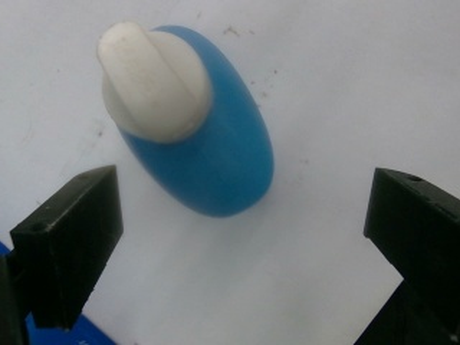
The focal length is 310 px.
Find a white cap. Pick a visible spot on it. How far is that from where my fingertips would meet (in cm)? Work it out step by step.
Where the fingertips would meet: pixel (239, 193), depth ≈ 11.4 cm
White cap: pixel (153, 79), depth ≈ 8.6 cm
Forward = object depth − fingertip depth = 8.6 − 11.4 = -2.8 cm
Right of the fingertips ≈ -2.6 cm
Down from the fingertips ≈ -3.3 cm
Total distance = √(forward² + right² + down²) = √((-2.8)² + (-2.6)² + (-3.3)²) = 5.0 cm
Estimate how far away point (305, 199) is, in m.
0.269
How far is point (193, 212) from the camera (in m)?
0.285
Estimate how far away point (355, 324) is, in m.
0.262
